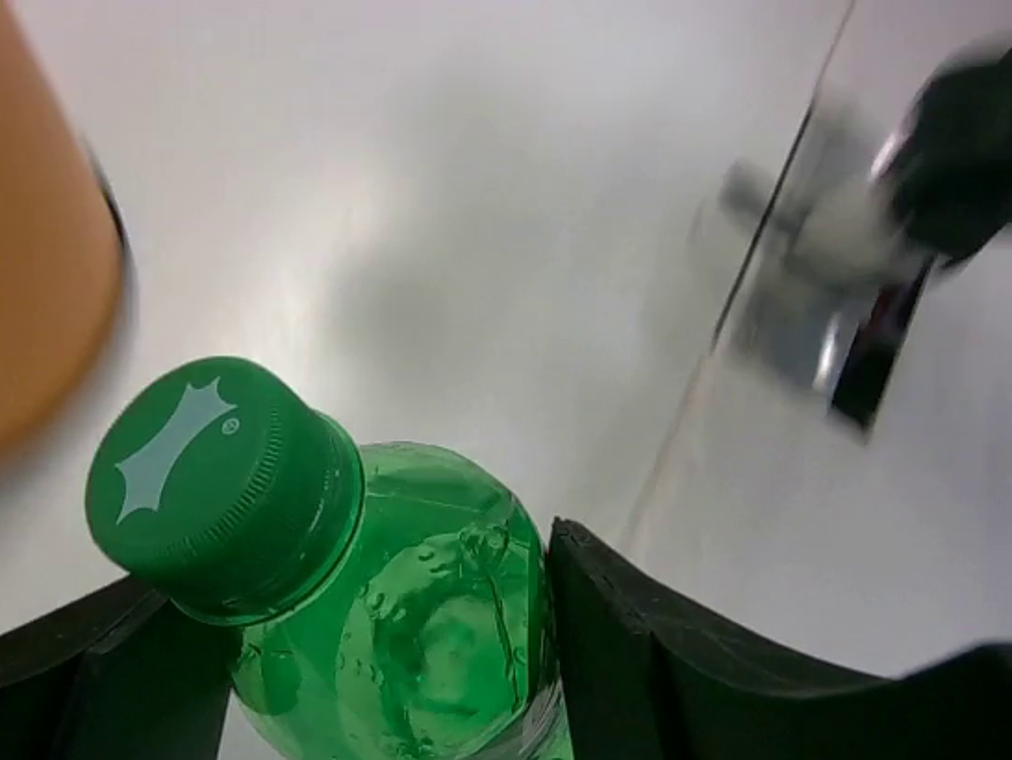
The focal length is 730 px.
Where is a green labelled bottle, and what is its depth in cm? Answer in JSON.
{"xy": [375, 575], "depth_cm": 11.3}
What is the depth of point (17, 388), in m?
0.317
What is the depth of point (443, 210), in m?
0.426
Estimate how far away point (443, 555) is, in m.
0.120
